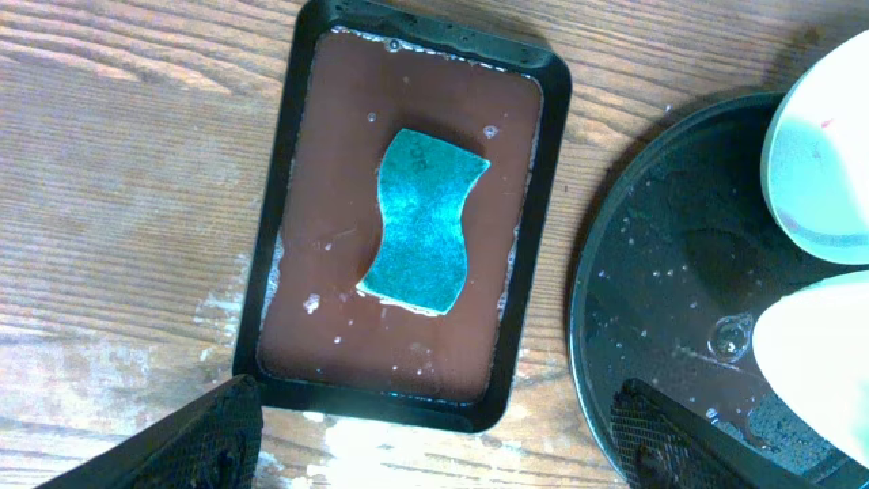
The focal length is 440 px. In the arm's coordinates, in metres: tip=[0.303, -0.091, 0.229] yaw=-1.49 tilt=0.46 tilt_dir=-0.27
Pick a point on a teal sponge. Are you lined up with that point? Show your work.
Teal sponge: at (424, 222)
Where the gripper would land: (385, 284)
Gap right in the picture ≈ 0.027 m
Gap up in the picture ≈ 0.043 m
Picture right, in the arm's axes = (cos(yaw), sin(yaw)) = (cos(-1.49), sin(-1.49)) = (0.081, -0.997)
Picture up, in the arm's axes = (-sin(yaw), cos(yaw)) = (0.997, 0.081)
Move = gap right * picture right + gap up * picture up = 0.027 * (0.081, -0.997) + 0.043 * (0.997, 0.081) = (0.045, -0.023) m
New position = tip + move = (0.303, -0.091) + (0.045, -0.023) = (0.348, -0.114) m
Length of the move = sqrt(0.045^2 + (-0.023)^2) = 0.051 m
Lined up (within 0.02 m)? 0.051 >= 0.02, so no
